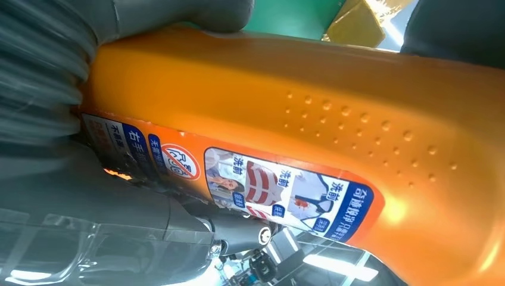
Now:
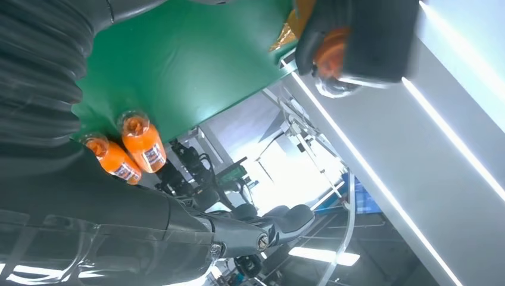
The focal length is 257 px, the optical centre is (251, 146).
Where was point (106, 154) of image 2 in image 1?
hidden
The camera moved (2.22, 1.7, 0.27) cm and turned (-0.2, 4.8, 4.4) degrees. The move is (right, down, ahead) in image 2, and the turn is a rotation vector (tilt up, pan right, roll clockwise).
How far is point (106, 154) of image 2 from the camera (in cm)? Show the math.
In image 1: hidden, so can't triangulate
Estimated depth ≈ 53.1 cm
